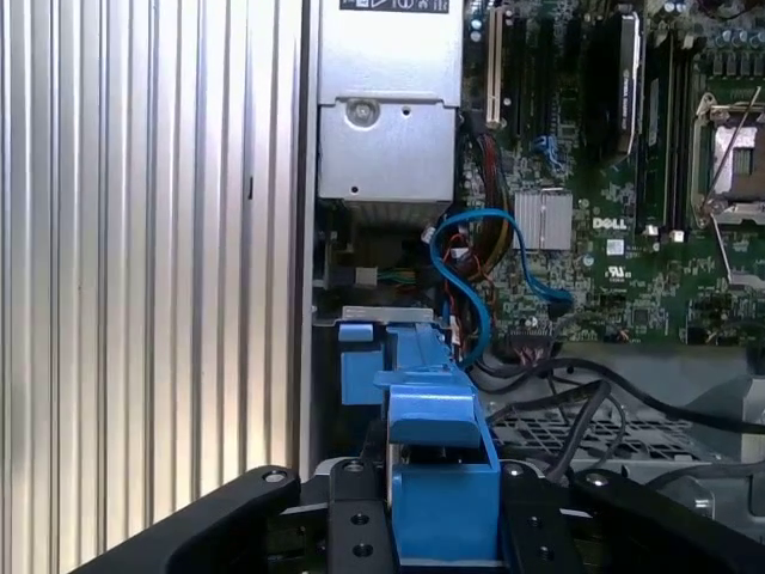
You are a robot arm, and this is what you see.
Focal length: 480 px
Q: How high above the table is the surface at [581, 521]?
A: The surface at [581, 521] is 27.7 centimetres above the table.
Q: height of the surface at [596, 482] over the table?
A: The surface at [596, 482] is 27.1 centimetres above the table.
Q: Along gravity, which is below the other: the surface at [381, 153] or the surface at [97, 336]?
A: The one that's lower is the surface at [97, 336].
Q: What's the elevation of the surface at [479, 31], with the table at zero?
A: Measured up from the table, the surface at [479, 31] is at 2.7 centimetres.
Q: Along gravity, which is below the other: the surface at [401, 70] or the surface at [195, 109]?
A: Of the surface at [401, 70] and the surface at [195, 109], the surface at [195, 109] is lower.
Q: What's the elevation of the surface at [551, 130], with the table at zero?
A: Relative to the table, the height of the surface at [551, 130] is 1.9 centimetres.
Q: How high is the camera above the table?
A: The camera is 37.9 centimetres above the table.
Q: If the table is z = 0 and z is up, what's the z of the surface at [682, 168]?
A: The surface at [682, 168] is 3.0 centimetres above the table.
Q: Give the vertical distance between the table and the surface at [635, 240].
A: Measured up from the table, the surface at [635, 240] is at 1.6 centimetres.
